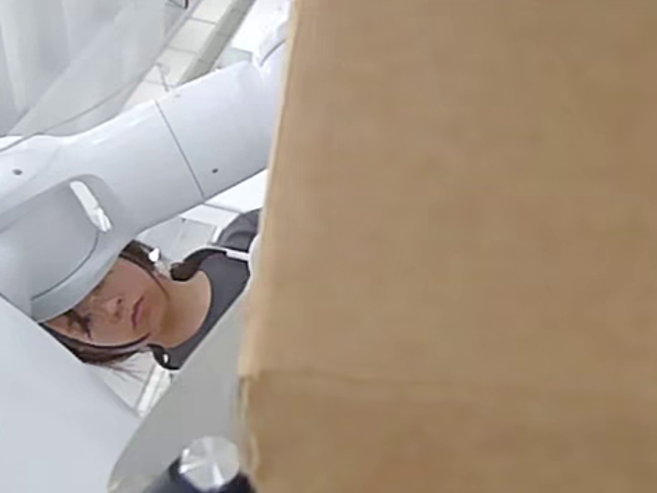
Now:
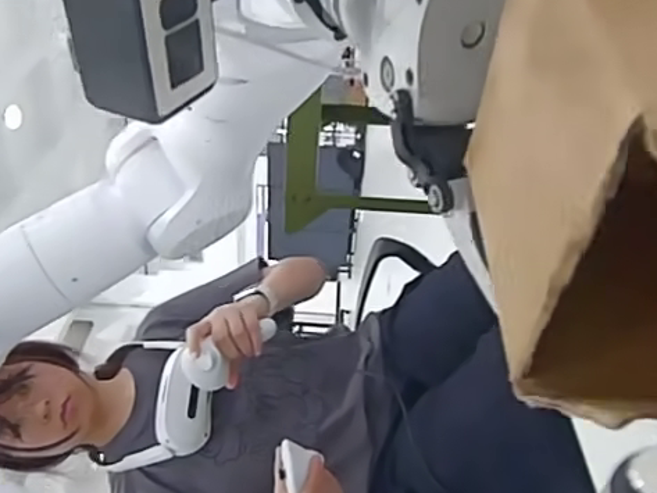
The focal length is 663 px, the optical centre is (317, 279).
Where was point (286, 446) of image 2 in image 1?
hidden
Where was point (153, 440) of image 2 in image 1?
hidden
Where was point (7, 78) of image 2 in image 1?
out of view
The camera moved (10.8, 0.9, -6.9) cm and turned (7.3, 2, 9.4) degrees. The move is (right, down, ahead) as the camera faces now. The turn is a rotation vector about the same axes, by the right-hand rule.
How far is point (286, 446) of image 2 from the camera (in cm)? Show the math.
Match in image 1: hidden, so can't triangulate
Depth by eye ≈ 92.5 cm
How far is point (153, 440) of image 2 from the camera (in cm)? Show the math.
Match in image 1: hidden, so can't triangulate
Depth by eye ≈ 98.2 cm
